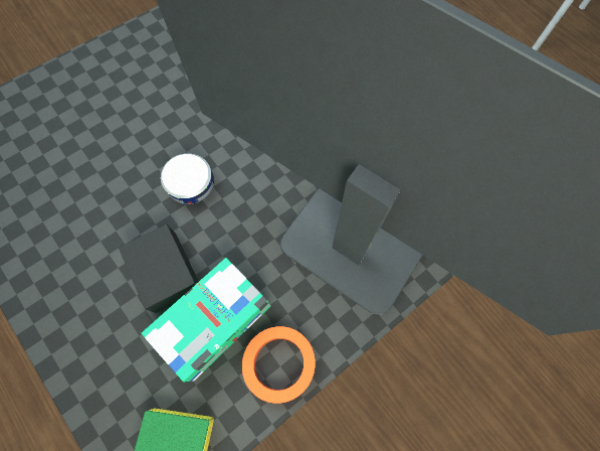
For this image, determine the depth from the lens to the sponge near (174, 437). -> approximately 0.594m
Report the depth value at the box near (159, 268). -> approximately 0.660m
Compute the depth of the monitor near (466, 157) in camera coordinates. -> approximately 0.335m
